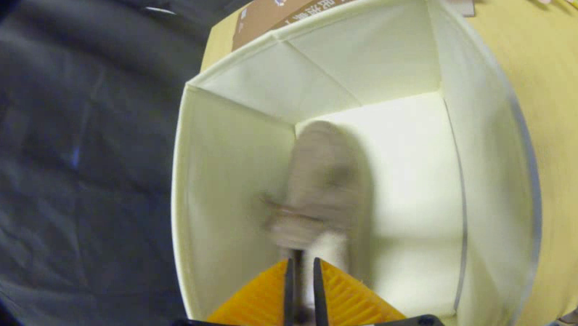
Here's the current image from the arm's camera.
The shoe at (320, 188) lies at roughly 22 cm from the camera.
From the lens, the open box at (416, 183) is about 20 cm away.
The distance between the lens and the spot at pixel (218, 194) is 20 cm.
